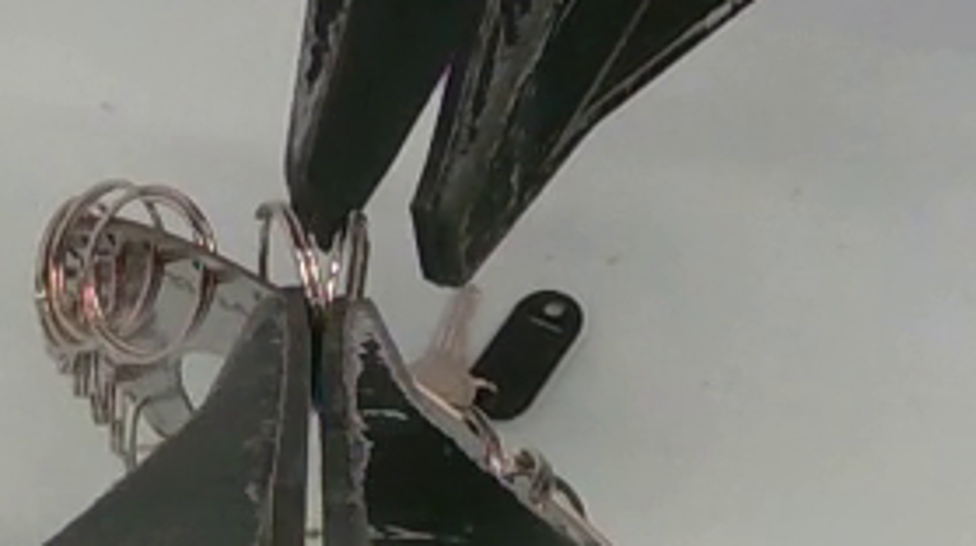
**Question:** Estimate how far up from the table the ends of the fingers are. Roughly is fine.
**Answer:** 24 cm

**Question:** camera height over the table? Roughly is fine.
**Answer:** 37 cm

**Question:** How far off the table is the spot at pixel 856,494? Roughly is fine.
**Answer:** 0 cm

